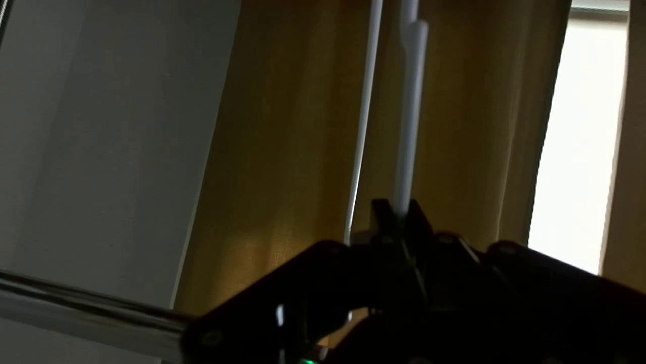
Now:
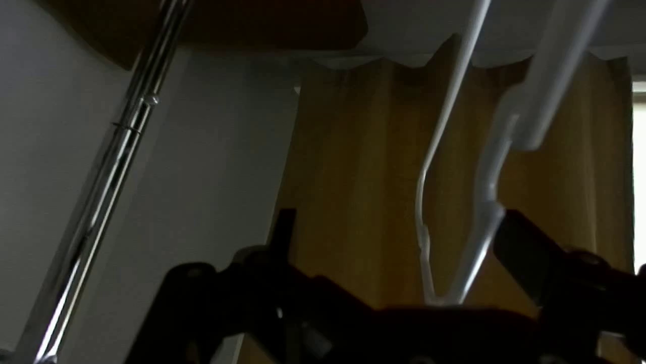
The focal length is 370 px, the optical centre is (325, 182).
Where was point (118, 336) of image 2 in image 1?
[65, 230]
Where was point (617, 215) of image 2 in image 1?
[533, 124]
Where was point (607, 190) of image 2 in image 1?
[530, 101]
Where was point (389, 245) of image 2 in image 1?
[331, 147]
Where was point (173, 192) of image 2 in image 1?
[107, 85]
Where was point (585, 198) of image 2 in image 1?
[509, 108]
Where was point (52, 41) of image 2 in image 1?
out of view
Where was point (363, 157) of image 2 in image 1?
[309, 57]
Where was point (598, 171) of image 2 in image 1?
[526, 83]
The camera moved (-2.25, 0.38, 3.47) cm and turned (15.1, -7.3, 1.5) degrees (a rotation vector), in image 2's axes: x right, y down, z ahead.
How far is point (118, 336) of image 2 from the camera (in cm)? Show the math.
Same point in image 1: (65, 230)
Lens distortion: small
Corrected for the turn = (65, 230) rotated by (-15.1, 7.3, -1.5) degrees = (117, 333)
Shift in y = 333 − 336 = -3 px, too small to triangulate
Estimated depth ≈ 128.7 cm
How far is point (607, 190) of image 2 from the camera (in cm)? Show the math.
Same point in image 1: (530, 101)
Lens distortion: small
Corrected for the turn = (530, 101) rotated by (-15.1, 7.3, -1.5) degrees = (589, 191)
Shift in x = 589 − 607 = -18 px
Pixels from centre = 589 − 325 = 264 px
Depth = (focal length × move right − pixels from centre × move ahead) ÷ shift = (370 × (-2.25) − 264 × 3.47) ÷ (-18) = (-832.5 − 916.08) ÷ (-18) = -1748.58 ÷ (-18) = 97.1 cm
